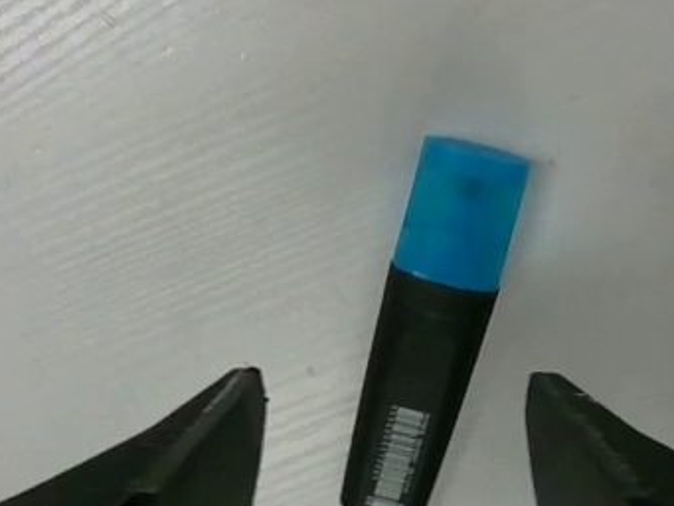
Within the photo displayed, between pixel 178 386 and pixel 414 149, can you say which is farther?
pixel 178 386

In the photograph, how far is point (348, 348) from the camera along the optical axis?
0.207m

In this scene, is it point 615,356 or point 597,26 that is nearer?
point 597,26

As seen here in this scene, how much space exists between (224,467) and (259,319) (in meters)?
0.086

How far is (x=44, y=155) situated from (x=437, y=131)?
100mm

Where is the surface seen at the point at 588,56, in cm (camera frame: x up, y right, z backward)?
(4.6, 5.9, -17.9)

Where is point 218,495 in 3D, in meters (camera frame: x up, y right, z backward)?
(-0.037, -0.018, -0.119)

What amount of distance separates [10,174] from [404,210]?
4.00 inches

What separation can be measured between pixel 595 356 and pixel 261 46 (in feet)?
0.376

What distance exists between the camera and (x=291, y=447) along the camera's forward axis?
0.217 metres

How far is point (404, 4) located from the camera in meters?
0.182

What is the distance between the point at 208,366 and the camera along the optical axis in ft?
0.702

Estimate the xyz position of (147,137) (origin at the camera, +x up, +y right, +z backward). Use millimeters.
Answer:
(29, -47, -199)

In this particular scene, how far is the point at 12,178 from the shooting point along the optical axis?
0.207 metres

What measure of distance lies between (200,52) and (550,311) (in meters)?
0.108

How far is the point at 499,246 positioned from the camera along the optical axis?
183mm

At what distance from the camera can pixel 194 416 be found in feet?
0.384

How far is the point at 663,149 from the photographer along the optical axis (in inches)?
7.18

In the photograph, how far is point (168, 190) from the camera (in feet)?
0.663

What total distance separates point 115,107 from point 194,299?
52mm

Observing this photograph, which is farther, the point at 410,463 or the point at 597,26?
the point at 410,463
